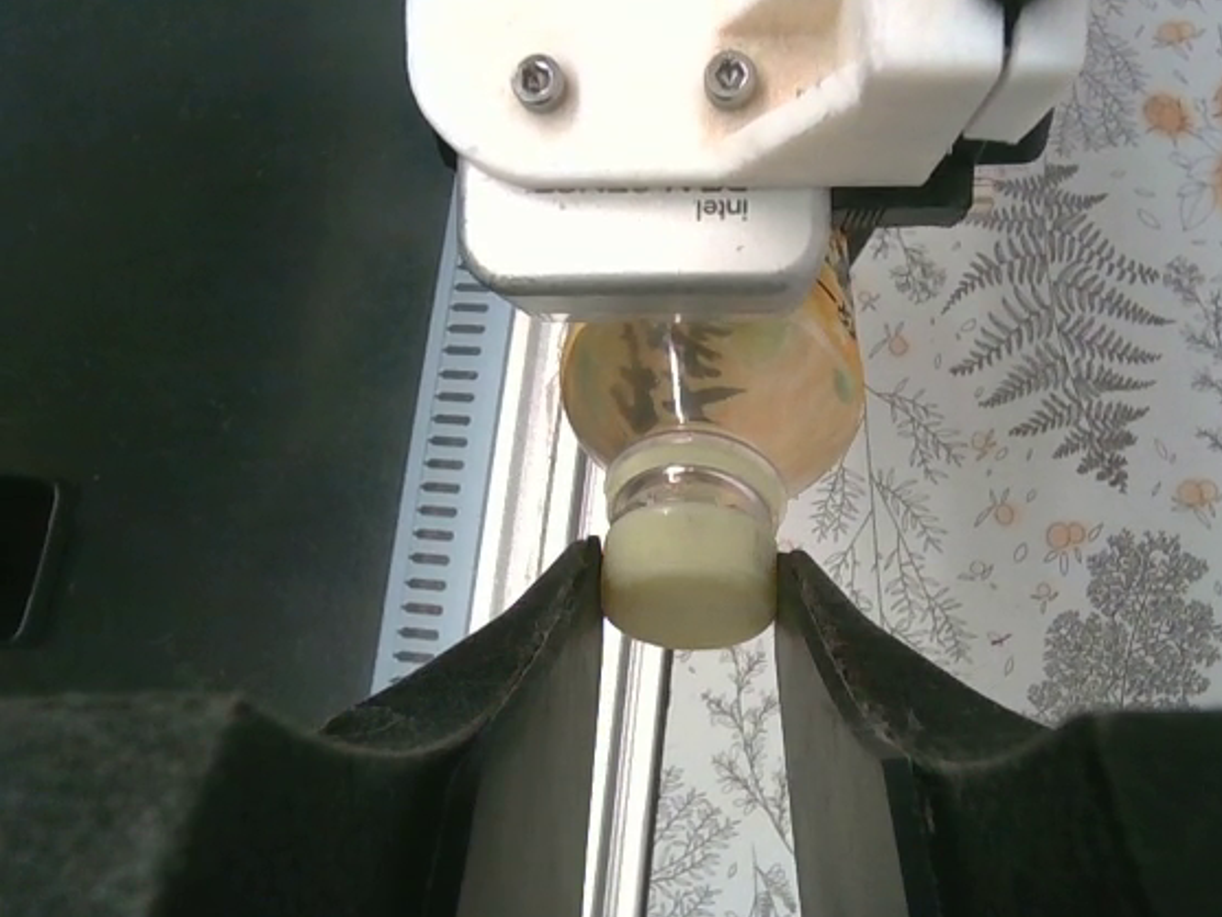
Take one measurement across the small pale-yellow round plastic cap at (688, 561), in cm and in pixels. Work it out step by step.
Physical size ≈ 2.6 cm
Edge pixels: (688, 503), (688, 648)
Apparent size = 648 - 503 = 145 px
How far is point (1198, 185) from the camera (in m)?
0.400
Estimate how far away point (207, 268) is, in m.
0.435
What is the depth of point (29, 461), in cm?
41.9
